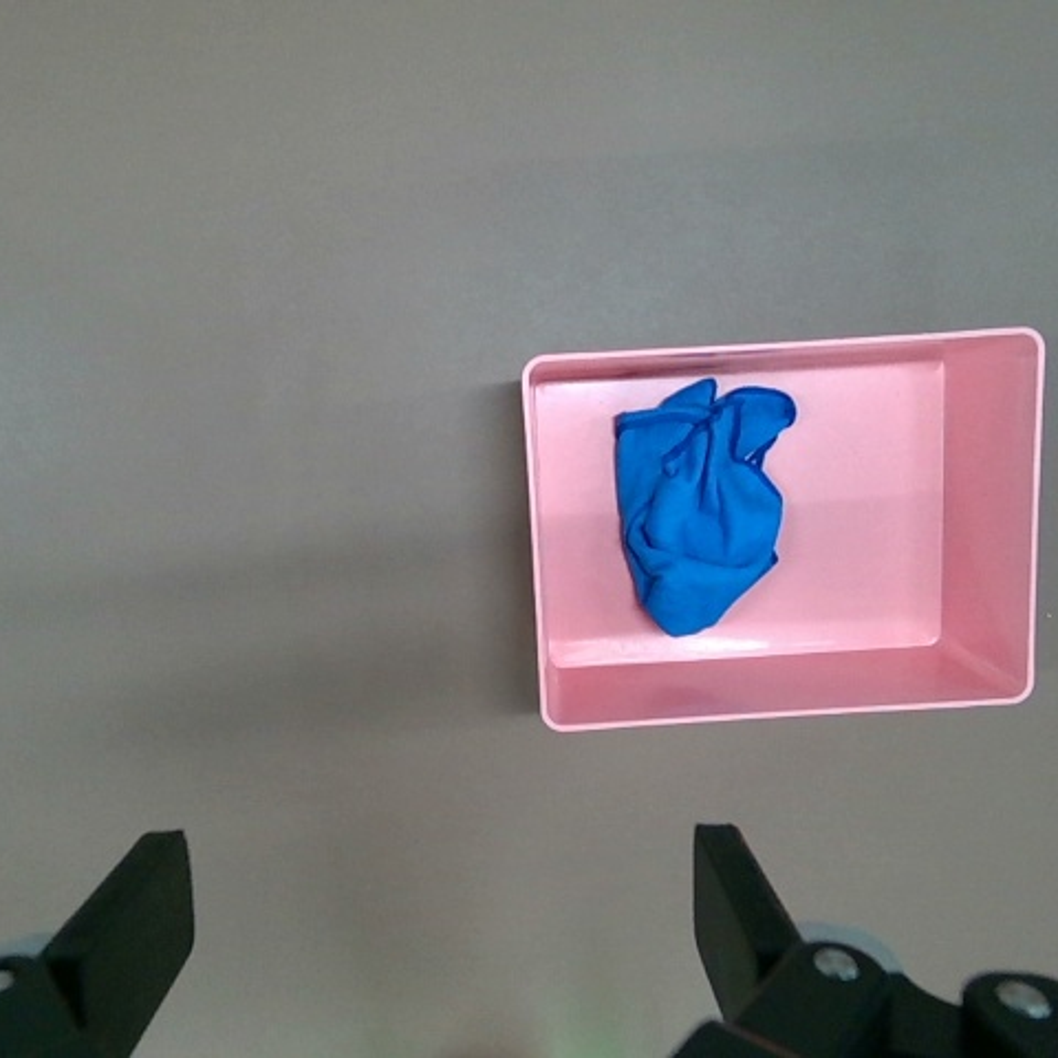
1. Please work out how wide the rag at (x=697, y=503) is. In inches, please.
About 4.6 inches, judging by the image.
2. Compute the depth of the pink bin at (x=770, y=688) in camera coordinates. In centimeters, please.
About 59.5 centimeters from the camera.
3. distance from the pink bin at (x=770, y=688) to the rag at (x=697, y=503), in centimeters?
That's roughly 13.9 centimeters.
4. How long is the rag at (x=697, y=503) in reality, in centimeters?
Approximately 17.7 centimeters.
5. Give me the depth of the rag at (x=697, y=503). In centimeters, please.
60.4 centimeters, roughly.
